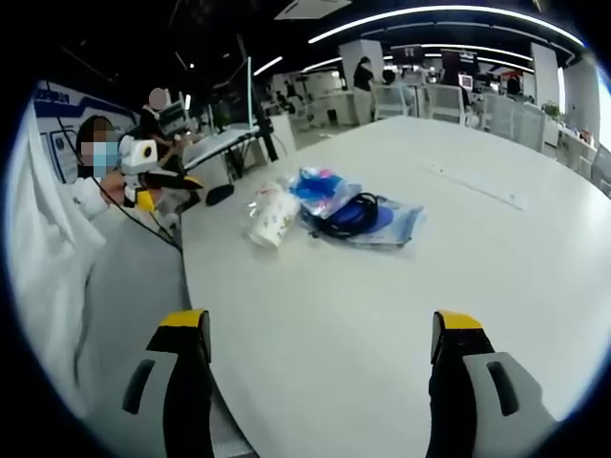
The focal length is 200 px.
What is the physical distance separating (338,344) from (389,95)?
2.992 meters

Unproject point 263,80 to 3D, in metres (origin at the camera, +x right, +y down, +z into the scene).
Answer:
(-1.359, -3.774, 4.211)

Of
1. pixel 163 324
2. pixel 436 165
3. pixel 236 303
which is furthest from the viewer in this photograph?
pixel 436 165

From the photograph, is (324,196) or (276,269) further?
(324,196)

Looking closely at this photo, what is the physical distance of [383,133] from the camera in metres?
0.740

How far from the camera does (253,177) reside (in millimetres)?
635

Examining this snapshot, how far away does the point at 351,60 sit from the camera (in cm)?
379.3

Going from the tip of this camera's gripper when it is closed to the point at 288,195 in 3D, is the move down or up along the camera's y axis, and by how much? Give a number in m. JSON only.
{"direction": "up", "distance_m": 0.103}

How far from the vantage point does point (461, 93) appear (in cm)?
145.3

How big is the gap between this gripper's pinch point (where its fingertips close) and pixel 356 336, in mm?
103

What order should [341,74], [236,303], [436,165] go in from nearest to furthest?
[236,303]
[436,165]
[341,74]

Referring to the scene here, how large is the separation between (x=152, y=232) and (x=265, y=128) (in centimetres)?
57.0

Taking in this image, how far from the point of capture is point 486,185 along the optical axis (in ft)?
1.102

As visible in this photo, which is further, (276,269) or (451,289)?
(276,269)

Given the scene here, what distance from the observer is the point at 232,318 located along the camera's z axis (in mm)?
244

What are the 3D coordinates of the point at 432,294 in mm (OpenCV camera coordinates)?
(144, 87, 207)

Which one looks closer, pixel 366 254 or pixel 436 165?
pixel 366 254

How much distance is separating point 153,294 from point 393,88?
9.986 feet

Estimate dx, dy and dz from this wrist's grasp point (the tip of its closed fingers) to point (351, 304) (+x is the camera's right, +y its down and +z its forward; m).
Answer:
(0.033, 0.043, 0.101)

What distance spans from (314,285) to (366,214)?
0.476ft

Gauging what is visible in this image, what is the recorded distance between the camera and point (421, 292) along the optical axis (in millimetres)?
215

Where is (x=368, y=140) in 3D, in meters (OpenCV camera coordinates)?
(0.198, -0.309, 0.688)

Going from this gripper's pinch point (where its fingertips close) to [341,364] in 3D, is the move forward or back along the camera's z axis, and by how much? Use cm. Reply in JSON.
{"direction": "forward", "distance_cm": 4.5}

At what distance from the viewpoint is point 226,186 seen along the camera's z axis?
58.2 cm

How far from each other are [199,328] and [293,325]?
0.164 metres

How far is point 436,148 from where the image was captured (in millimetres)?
537

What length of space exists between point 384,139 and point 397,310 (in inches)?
25.08
